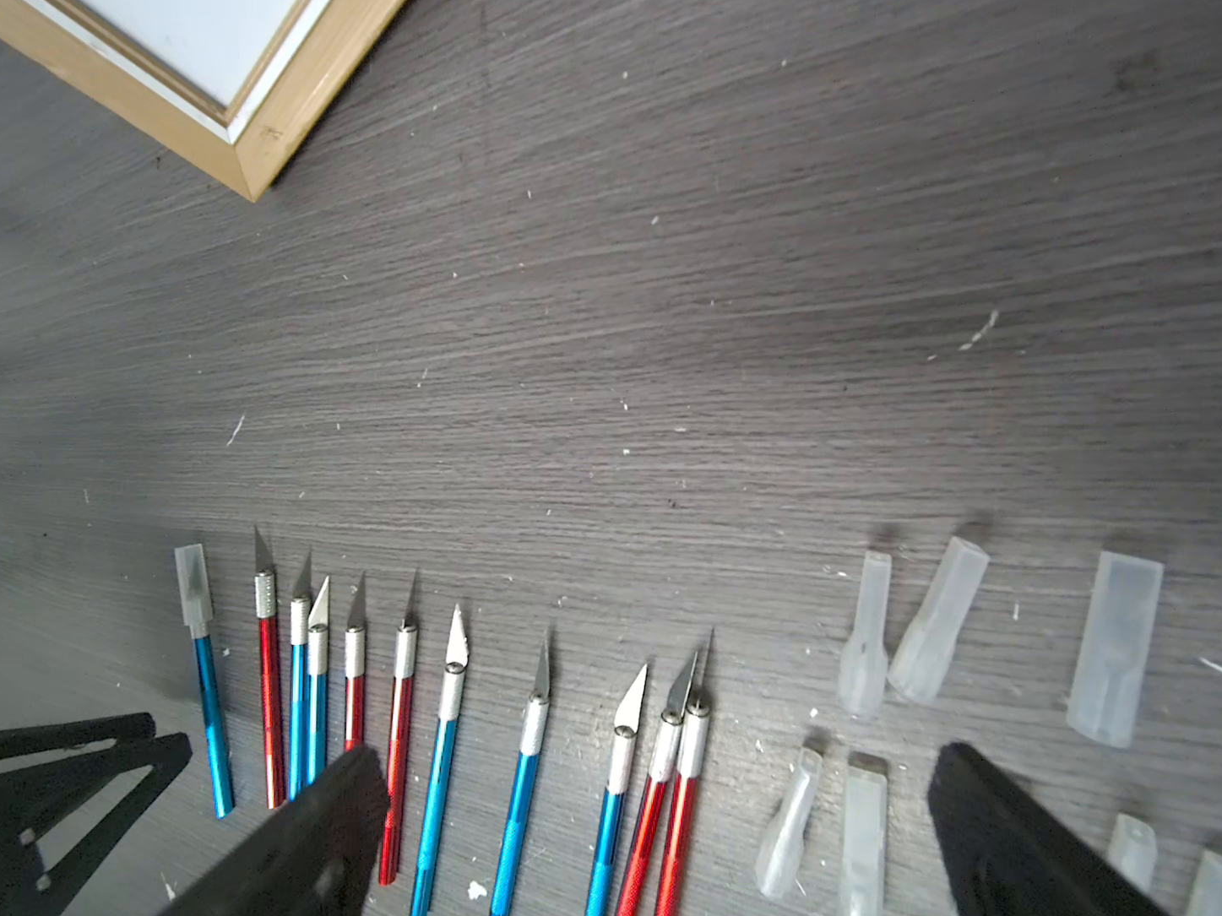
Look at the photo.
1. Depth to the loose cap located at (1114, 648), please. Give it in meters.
about 0.133 m
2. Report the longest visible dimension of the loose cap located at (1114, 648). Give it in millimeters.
about 41 mm
